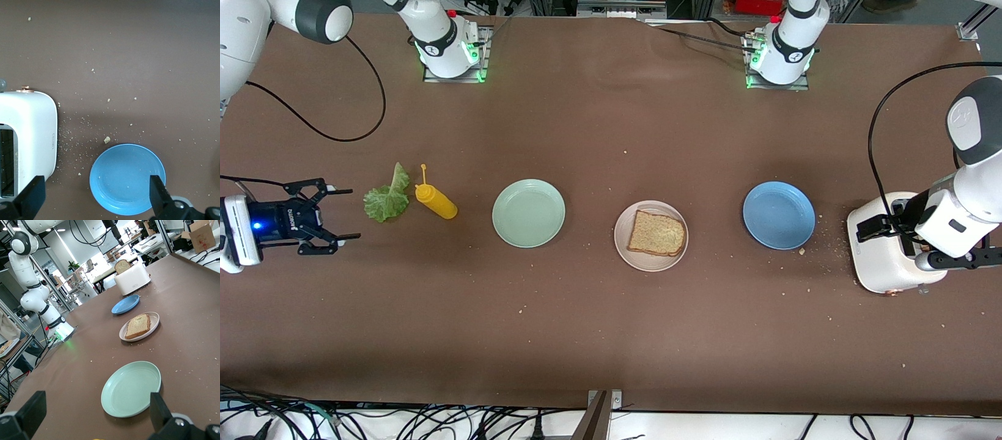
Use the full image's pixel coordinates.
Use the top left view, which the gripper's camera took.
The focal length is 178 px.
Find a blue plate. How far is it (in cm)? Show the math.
Pixel: (126, 177)
Edge pixels: (107, 209), (145, 148)
Size in the image = sqrt((145 - 107)^2 + (209 - 148)^2) = 72 px
Actual size: about 19.6 cm
Depth = focal length * actual size / size in the image = 178 * 19.6 / 72 = 48.5 cm
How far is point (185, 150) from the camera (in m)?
0.472
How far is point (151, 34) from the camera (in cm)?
43.6
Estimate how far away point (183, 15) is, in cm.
43.0
